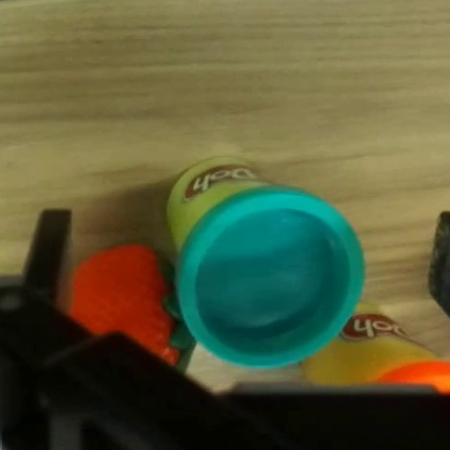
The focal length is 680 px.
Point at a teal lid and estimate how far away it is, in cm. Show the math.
Position in the image: (270, 260)
Edge pixels: (194, 335), (342, 217)
Size in the image = √((342 - 194)² + (335 - 217)²) = 189 px
Real size ≈ 5.0 cm
Distance = focal length × real size / size in the image = 680 × 5.0 / 189 = 18.0 cm
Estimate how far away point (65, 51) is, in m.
0.211
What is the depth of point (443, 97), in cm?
23.2
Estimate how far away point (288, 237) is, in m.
0.182
